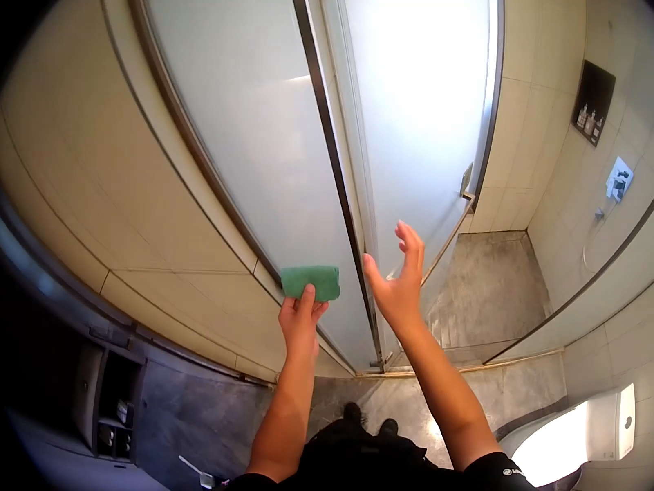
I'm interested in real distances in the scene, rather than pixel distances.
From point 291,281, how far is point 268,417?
24.7 cm

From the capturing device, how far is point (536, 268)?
4.549ft

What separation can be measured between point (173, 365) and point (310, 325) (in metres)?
1.66

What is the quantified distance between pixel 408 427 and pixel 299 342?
4.199 feet

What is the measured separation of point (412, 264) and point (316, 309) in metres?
0.20

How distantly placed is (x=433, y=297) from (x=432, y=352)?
4.300 feet

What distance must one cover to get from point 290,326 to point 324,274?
0.10 meters

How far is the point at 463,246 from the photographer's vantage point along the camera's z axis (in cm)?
178.7

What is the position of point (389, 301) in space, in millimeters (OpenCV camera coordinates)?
(88, 80, 343)

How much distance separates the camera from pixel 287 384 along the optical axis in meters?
0.35

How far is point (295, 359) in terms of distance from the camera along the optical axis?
37.2cm

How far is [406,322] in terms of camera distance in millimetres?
339

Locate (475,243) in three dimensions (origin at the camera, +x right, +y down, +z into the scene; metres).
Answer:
(1.176, -0.017, 1.751)

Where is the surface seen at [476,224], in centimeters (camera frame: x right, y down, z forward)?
(114.9, -16.7, 169.4)

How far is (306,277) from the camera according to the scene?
419mm

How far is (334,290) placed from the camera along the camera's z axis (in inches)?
16.47

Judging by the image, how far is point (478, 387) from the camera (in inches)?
44.66

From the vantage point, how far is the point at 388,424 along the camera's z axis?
1.12 meters
